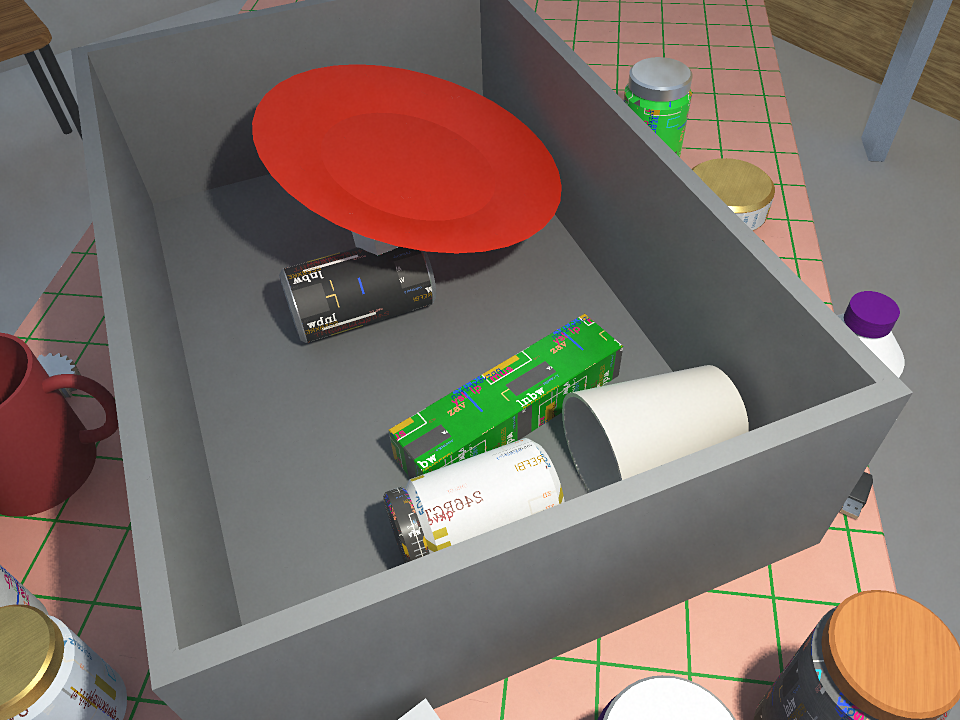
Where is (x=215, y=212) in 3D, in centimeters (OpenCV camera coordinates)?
(-27.2, -15.2, 80.8)

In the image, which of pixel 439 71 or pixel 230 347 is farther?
pixel 439 71

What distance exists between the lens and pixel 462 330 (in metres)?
0.689

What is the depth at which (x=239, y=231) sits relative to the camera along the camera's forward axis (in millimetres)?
787

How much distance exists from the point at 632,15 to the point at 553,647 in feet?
2.880

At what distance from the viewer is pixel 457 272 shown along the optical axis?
0.737m

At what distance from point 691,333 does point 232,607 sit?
381 millimetres

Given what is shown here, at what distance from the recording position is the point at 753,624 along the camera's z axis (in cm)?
51.3

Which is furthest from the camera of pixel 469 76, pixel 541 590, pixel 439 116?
pixel 469 76

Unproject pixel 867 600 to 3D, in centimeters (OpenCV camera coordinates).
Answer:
(18.2, 11.3, 37.0)

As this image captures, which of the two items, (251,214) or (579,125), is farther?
(251,214)

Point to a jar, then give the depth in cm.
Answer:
[472, 498], 50.7 cm

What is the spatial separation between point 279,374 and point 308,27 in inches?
13.52

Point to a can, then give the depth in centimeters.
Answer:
[356, 289], 64.8 centimeters

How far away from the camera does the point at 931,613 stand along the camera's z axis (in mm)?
365

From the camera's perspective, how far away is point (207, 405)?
64.3cm

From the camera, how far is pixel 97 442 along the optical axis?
0.626 metres

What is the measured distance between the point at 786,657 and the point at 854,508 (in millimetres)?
125

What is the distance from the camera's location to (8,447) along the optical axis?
532 millimetres
